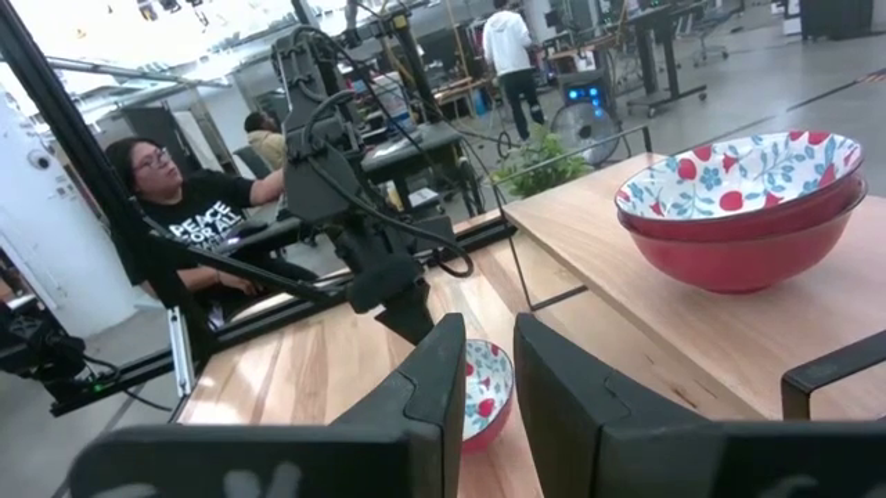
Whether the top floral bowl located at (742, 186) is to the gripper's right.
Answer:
yep
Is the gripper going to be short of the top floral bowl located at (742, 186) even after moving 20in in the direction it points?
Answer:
nope
